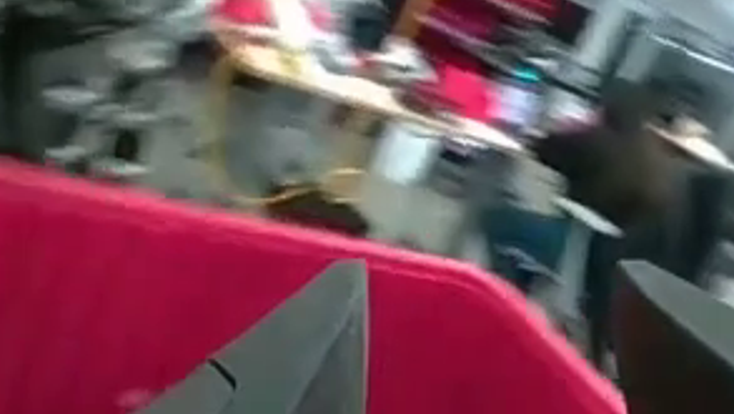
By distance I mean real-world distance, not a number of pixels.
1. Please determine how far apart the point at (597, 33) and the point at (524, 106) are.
Just about 1.97 m.
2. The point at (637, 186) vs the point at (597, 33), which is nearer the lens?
The point at (637, 186), by the look of it.
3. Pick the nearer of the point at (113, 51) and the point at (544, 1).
The nearer one is the point at (113, 51).
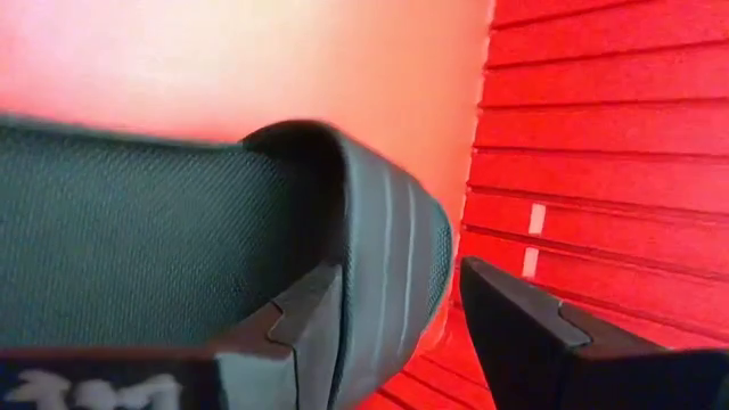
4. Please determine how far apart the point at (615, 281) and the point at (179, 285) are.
Just about 0.25 m.
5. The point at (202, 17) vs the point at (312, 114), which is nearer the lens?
The point at (202, 17), by the look of it.
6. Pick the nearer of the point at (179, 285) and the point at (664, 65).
The nearer one is the point at (179, 285).
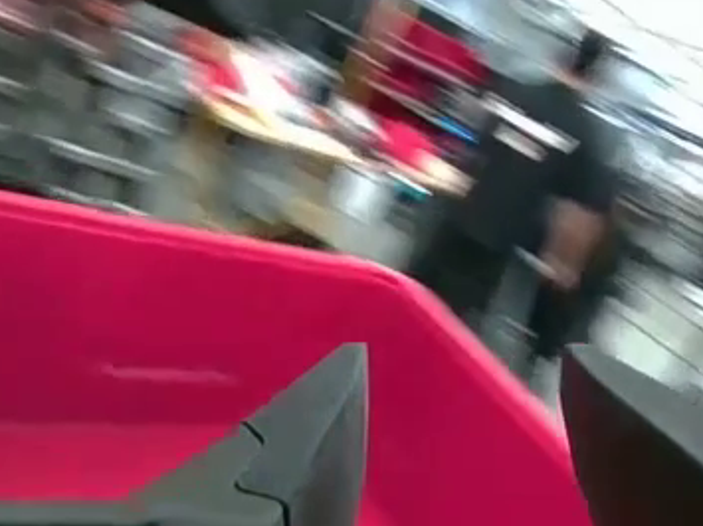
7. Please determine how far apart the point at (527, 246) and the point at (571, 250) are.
Just about 0.19 m.
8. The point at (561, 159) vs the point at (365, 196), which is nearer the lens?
The point at (561, 159), by the look of it.
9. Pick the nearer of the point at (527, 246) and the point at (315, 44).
The nearer one is the point at (527, 246).
